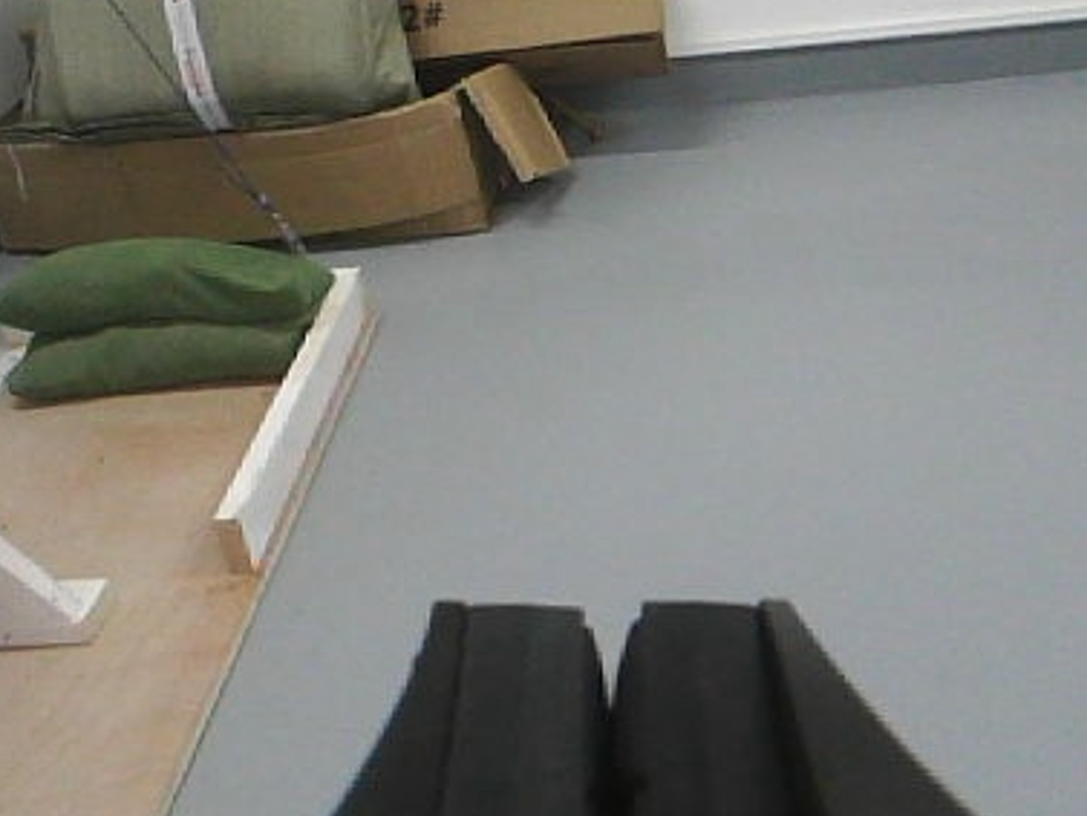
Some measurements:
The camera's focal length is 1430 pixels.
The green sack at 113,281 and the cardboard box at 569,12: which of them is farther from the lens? The cardboard box
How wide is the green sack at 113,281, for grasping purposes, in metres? Around 0.115 m
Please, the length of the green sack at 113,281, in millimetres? Around 464 mm
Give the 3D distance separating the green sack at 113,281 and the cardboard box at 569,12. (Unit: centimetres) Around 96.1 cm
